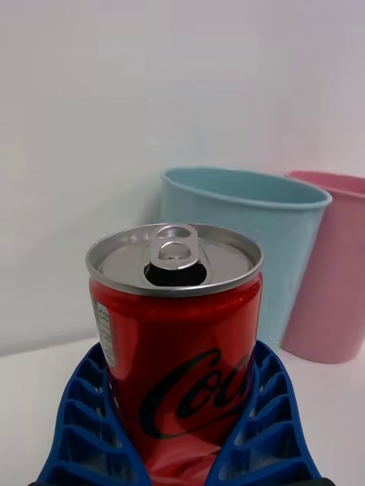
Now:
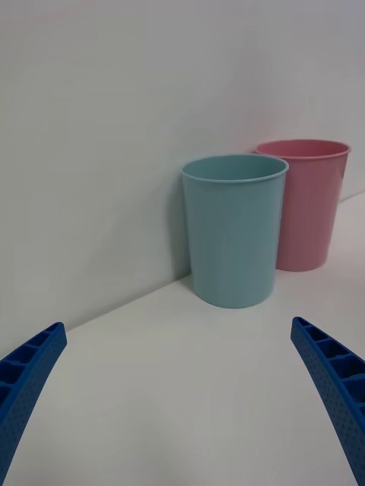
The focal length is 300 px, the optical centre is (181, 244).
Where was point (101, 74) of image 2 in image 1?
out of view
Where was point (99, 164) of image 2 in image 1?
[43, 132]
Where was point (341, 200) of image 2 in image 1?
out of view
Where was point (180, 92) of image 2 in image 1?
[193, 62]
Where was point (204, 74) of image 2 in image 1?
[233, 47]
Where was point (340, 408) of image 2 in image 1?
on the gripper
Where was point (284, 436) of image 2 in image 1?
out of view
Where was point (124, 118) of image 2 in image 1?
[96, 74]
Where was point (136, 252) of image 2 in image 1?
[82, 275]
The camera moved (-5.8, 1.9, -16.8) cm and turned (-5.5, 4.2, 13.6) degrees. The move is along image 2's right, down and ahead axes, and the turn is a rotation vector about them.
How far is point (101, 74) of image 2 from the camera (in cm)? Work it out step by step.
Same point in image 1: out of view, so can't triangulate
Depth by eye ≈ 39.1 cm
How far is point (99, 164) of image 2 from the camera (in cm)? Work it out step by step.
Same point in image 1: (43, 132)
Lens distortion: small
Corrected for the turn = (43, 132) rotated by (5.5, -4.2, -13.6) degrees = (-19, 135)
Parallax in x = -19 − 99 = -118 px
Pixels from centre = -19 − 181 = -200 px
Depth = (focal length × move right − pixels from centre × move ahead) ÷ parallax = (300 × (-5.8) − (-200) × (-16.8)) ÷ (-118) = (-1740 − 3360) ÷ (-118) = -5100 ÷ (-118) = 43.2 cm
